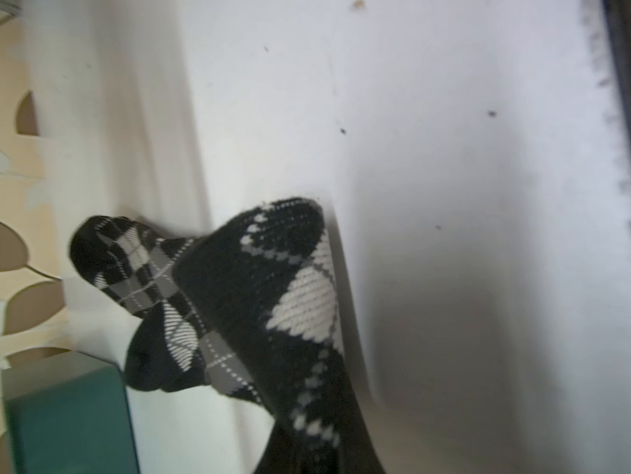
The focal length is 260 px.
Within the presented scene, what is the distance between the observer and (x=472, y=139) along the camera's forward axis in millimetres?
67

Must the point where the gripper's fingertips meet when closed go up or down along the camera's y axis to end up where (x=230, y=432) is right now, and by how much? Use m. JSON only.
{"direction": "down", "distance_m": 0.059}

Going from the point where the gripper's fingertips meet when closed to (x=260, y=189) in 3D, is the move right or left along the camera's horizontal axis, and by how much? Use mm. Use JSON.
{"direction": "left", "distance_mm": 26}

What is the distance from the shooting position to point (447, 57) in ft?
0.226

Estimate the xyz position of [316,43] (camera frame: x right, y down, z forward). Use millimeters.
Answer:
(1, -64, 94)

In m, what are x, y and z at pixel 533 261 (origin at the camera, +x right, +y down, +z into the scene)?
(0.052, 0.005, 0.062)

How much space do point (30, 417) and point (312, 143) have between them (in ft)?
1.100

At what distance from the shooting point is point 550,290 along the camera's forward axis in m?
0.061

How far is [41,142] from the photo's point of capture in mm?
495

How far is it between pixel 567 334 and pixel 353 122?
0.078m

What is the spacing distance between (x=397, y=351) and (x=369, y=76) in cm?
8.3

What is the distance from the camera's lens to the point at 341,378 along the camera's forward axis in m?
0.071

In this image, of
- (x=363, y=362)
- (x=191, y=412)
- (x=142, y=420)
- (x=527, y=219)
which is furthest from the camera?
(x=142, y=420)

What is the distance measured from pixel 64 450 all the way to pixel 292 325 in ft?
1.092

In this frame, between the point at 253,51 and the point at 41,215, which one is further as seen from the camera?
the point at 41,215

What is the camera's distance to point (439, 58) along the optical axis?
2.76 inches

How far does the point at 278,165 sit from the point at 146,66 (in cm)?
14.8

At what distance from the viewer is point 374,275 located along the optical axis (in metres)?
0.089

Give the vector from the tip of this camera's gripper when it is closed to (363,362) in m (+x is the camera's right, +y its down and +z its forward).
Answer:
(0.016, -0.009, 0.001)

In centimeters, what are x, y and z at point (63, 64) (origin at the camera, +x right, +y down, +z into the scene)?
(-31.4, -20.0, 33.6)

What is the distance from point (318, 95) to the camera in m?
0.095

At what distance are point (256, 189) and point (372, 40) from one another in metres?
0.070

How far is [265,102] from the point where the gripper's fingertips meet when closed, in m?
0.108

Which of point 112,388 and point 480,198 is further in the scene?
point 112,388

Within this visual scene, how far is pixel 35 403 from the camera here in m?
0.243

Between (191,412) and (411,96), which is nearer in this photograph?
(411,96)

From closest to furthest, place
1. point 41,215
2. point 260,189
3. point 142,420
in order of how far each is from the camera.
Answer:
point 260,189
point 142,420
point 41,215
